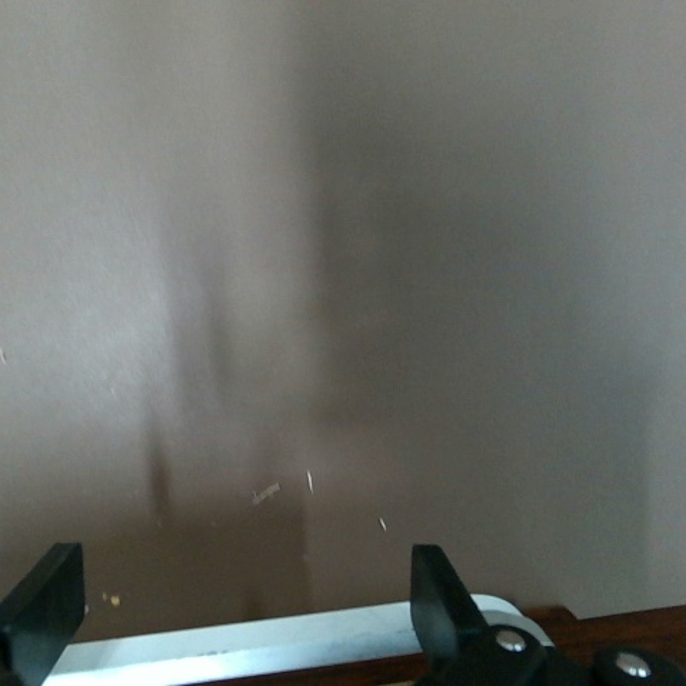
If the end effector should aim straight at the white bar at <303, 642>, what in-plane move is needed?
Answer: 1.7 cm right and 2.8 cm down
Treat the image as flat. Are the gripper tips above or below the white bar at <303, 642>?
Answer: above
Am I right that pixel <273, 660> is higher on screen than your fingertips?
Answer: no
